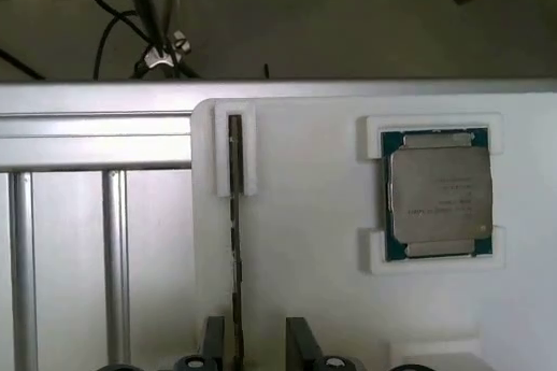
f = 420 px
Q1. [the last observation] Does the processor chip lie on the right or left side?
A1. right

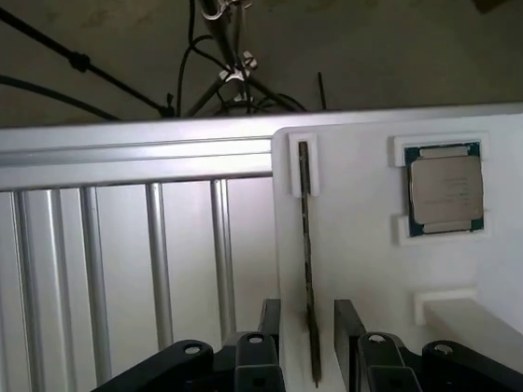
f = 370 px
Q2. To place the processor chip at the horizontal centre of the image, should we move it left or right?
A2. left

